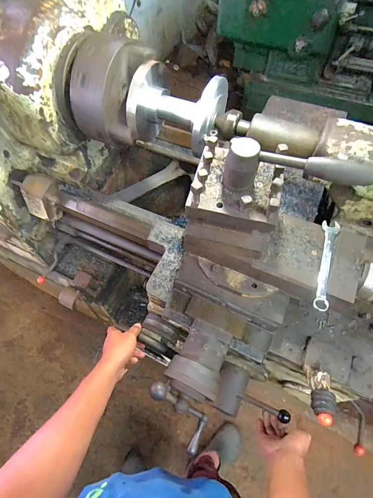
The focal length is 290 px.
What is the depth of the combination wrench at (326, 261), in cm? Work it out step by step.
Edges: (331, 221), (321, 311)
Real size across the line of sight ≈ 16.0 cm
Apparent size = √((331 − 321)² + (311 − 221)²) = 91 px
Depth = focal length × real size / apparent size = 290 × 16.0 / 91 = 51.0 cm
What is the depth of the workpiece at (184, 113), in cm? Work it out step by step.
Edges: (128, 89), (225, 112)
Real size across the line of sight ≈ 21.5 cm
Apparent size = √((225 − 128)² + (112 − 89)²) = 100 px
Depth = focal length × real size / apparent size = 290 × 21.5 / 100 = 62.4 cm
